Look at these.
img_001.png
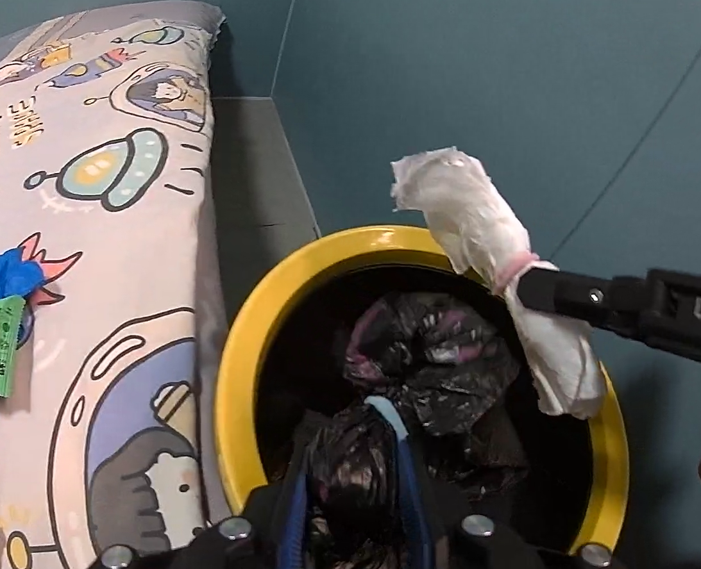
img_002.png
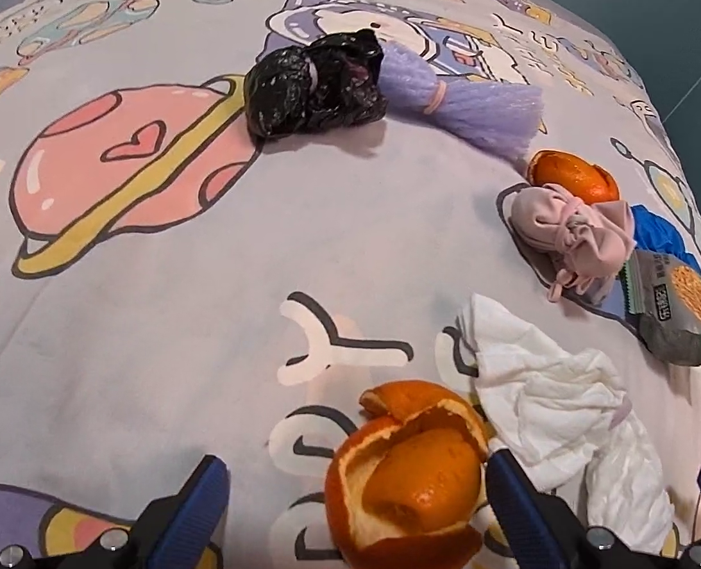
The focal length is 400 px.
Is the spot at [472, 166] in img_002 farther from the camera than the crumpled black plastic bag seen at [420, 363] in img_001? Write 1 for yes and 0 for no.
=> 1
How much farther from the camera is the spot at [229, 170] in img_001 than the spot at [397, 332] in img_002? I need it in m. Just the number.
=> 1.031
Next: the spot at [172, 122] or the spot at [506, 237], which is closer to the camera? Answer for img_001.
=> spot at [506, 237]
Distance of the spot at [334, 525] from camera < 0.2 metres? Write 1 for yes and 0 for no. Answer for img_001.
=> 1
